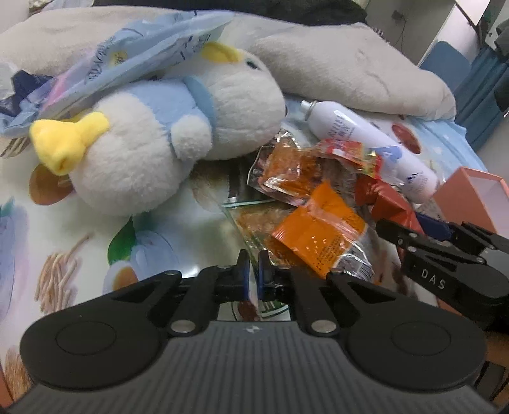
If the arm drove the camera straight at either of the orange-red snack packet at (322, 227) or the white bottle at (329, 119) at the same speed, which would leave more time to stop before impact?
the white bottle

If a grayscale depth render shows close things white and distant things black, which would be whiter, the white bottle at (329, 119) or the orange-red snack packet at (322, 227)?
the orange-red snack packet

